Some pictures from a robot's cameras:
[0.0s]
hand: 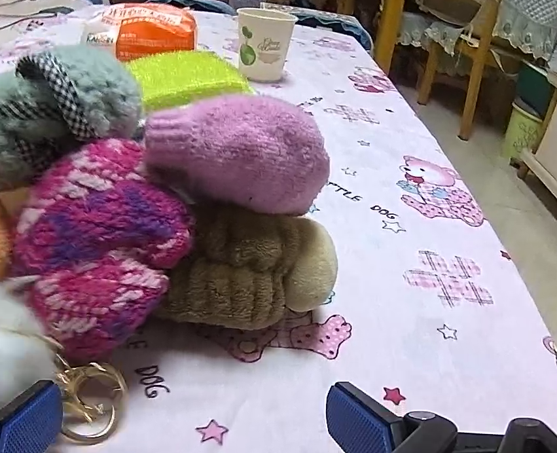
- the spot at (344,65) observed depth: 608 mm
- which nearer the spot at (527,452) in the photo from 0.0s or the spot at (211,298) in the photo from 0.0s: The spot at (527,452) in the photo from 0.0s
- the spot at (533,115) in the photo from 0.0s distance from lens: 1575 mm
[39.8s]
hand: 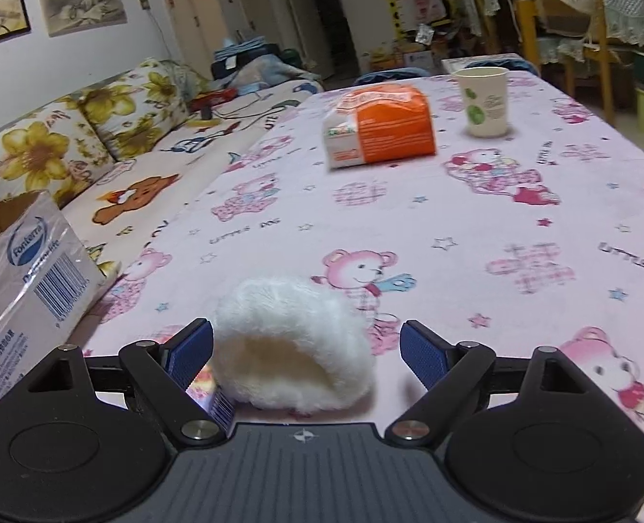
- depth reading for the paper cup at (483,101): 325 mm
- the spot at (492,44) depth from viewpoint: 1857 mm
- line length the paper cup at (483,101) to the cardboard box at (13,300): 448 mm
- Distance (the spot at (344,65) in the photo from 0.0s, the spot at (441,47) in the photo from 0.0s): 1593 mm
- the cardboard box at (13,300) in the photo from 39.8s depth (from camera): 169 mm
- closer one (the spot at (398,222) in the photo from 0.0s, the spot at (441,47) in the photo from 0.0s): The spot at (398,222) in the photo from 0.0s
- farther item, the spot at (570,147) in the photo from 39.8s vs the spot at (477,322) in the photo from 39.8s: The spot at (570,147) in the photo from 39.8s
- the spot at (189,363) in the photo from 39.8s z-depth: 101 mm
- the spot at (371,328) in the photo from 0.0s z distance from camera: 207 mm
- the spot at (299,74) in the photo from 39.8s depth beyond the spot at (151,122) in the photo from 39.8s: 352 mm
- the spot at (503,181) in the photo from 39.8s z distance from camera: 261 mm
